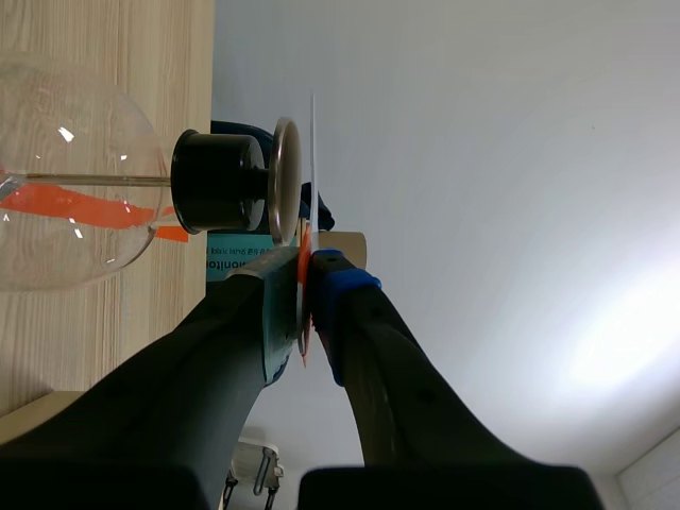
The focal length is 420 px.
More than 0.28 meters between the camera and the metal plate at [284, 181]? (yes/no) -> no
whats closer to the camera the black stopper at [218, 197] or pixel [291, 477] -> the black stopper at [218, 197]
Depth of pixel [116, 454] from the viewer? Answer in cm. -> around 5.3 centimeters
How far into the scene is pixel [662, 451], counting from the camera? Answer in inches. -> around 75.3 inches
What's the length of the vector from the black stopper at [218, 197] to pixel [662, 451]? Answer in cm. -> around 251.5 centimeters
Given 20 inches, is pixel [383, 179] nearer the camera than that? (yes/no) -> no
